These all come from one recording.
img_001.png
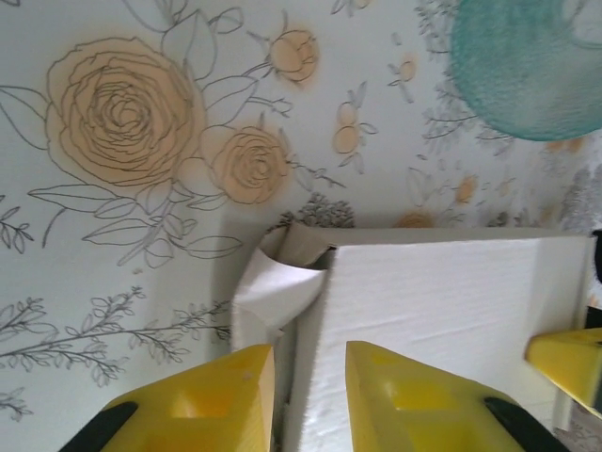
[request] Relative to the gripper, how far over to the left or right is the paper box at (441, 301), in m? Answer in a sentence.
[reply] The side offset from the fingertips to the paper box at (441, 301) works out to 0.060 metres right.
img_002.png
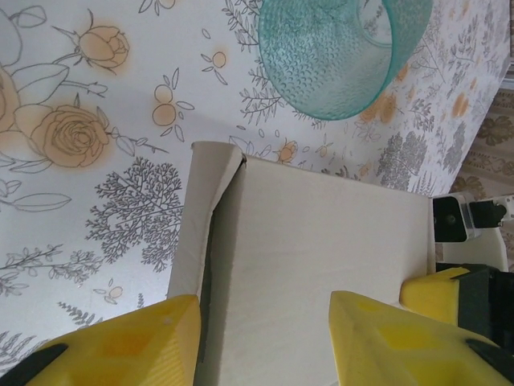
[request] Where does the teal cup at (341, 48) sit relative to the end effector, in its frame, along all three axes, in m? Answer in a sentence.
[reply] The displacement from the fingertips to the teal cup at (341, 48) in the end-effector frame is 0.055 metres right, 0.068 metres up and 0.173 metres forward.
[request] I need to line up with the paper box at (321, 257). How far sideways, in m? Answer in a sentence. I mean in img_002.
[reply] The arm's lateral step to align the jaws with the paper box at (321, 257) is 0.027 metres right.
